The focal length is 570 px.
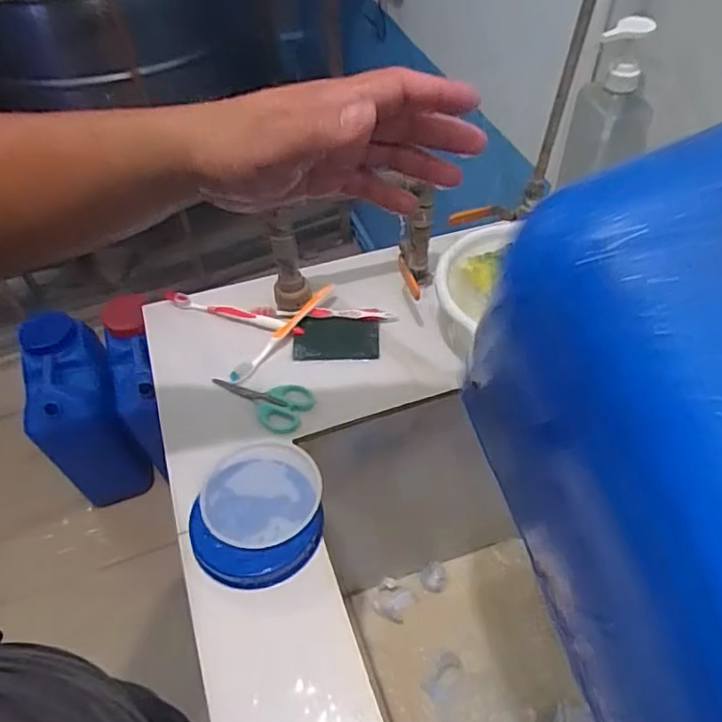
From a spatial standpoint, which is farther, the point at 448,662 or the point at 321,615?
the point at 448,662

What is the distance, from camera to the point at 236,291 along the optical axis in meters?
0.752

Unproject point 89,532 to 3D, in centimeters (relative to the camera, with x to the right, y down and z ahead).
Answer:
(-70.8, 45.0, 151.9)

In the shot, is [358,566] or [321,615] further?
[358,566]

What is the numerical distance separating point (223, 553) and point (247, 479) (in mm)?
75

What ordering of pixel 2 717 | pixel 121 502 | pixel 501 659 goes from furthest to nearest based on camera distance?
pixel 121 502 > pixel 501 659 > pixel 2 717

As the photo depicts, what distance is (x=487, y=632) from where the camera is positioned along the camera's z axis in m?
0.841

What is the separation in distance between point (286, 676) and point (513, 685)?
495 millimetres

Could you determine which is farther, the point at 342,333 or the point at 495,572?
the point at 495,572

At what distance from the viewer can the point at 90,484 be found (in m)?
1.548

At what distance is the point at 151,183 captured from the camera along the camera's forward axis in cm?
35.0

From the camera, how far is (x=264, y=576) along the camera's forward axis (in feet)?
1.671

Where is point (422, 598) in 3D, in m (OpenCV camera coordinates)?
(0.097, 0.375, 0.882)

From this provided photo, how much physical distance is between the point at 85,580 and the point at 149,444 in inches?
14.70

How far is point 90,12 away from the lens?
1.473m

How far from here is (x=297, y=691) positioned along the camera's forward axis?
444mm

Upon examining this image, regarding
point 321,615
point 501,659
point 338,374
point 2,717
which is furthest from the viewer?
point 501,659

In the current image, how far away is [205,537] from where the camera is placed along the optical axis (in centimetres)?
52.6

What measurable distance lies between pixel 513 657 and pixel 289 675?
19.62 inches

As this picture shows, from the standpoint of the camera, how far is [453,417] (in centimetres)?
67.0

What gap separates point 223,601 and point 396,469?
10.83 inches

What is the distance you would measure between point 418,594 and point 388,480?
0.281 m

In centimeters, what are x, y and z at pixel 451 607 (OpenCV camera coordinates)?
(14.3, 38.8, 87.1)
